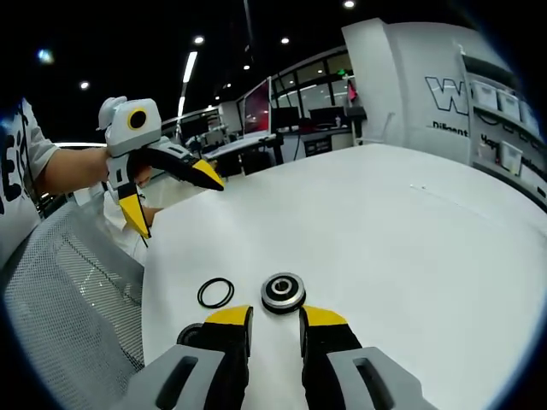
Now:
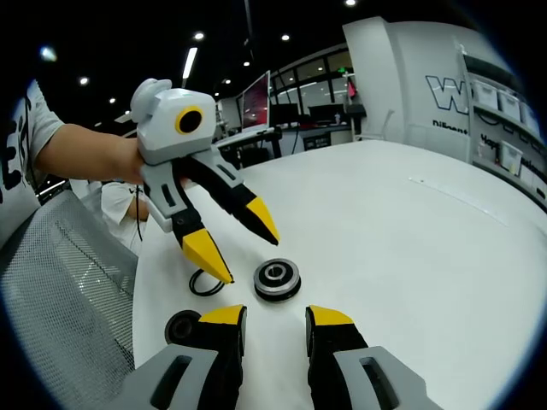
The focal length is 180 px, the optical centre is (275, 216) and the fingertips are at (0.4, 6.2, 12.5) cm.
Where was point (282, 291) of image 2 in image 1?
[289, 304]
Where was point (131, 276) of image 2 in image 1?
[134, 283]
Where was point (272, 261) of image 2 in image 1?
[278, 275]
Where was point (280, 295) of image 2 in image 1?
[287, 308]
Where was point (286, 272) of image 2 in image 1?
[292, 287]
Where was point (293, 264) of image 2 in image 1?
[298, 278]
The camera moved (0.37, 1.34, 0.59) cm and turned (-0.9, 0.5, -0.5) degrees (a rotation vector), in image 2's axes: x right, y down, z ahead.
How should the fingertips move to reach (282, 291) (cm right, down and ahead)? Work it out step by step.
Match in image 1: (289, 304)
Lens distortion: too large to triangulate
Estimated depth ≈ 14.0 cm
Right of the camera ≈ 0.6 cm
Down from the camera ≈ 6.2 cm
From the fingertips = (right, down, depth) − fingertips = (0.6, 6.2, 14.0) − (0.4, 6.2, 12.5) = (0.2, 0.0, 1.5) cm
Between the fingers? maybe
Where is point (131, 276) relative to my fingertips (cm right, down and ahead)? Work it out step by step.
Match in image 1: (134, 283)
Lens distortion: too large to triangulate
Estimated depth ≈ 21.1 cm
Right of the camera ≈ -23.5 cm
Down from the camera ≈ 9.7 cm
From the fingertips = (right, down, depth) − fingertips = (-23.5, 9.7, 21.1) − (0.4, 6.2, 12.5) = (-23.9, 3.5, 8.6) cm
Between the fingers? no
